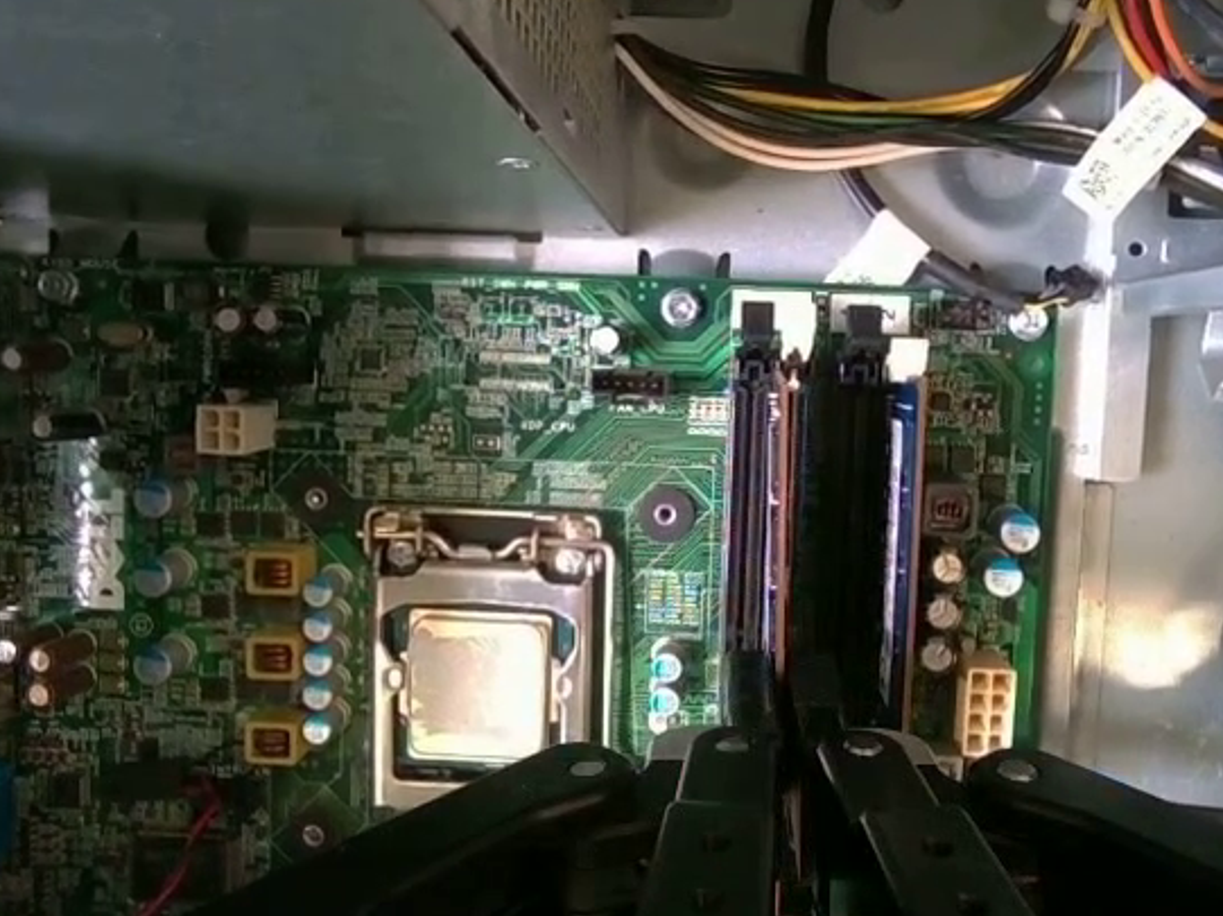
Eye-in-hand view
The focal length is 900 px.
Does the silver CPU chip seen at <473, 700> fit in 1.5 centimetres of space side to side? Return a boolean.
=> False
